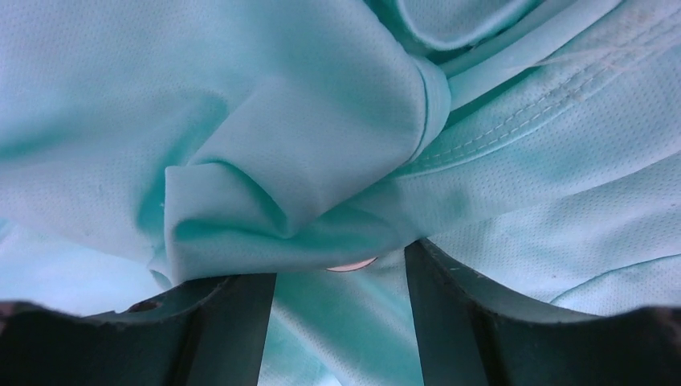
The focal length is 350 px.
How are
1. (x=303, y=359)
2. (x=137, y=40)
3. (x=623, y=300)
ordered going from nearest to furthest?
1. (x=137, y=40)
2. (x=623, y=300)
3. (x=303, y=359)

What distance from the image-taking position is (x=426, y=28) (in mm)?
90

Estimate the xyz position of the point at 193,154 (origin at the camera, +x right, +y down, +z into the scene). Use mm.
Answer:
(-53, -14, 120)

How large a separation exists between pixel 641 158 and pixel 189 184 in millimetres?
128

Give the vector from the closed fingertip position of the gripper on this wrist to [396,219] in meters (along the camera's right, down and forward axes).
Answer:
(0.020, -0.010, -0.024)

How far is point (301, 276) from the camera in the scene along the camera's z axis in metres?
0.155

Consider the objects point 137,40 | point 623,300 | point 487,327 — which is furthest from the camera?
point 623,300

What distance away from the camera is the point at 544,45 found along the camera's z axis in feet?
0.280

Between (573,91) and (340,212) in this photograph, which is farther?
(340,212)

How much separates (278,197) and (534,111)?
0.079m

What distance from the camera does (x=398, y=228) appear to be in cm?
12.7

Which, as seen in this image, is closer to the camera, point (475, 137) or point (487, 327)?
point (487, 327)

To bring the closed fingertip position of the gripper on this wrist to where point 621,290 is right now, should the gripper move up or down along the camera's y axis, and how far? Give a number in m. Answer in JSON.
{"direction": "down", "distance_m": 0.019}

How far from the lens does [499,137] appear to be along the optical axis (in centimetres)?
10.6

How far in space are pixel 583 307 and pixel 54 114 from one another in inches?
8.27

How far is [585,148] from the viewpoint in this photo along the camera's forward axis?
0.326 ft

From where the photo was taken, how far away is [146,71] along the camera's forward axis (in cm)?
11.3

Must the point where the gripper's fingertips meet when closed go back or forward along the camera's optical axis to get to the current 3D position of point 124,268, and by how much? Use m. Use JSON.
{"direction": "forward", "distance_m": 0.043}

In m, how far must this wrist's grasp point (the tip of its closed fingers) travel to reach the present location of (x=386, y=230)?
0.028

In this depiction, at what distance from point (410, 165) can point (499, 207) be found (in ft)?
0.106

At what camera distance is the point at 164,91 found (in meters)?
0.117

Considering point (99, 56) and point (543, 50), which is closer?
point (543, 50)

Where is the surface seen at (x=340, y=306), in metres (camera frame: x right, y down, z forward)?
(-0.002, 0.052, 0.159)

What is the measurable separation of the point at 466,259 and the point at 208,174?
0.103 meters

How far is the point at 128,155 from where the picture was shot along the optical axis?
0.382ft

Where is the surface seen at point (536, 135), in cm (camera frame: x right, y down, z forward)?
(5.7, -1.7, 10.3)

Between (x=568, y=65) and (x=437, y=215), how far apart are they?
0.058 meters
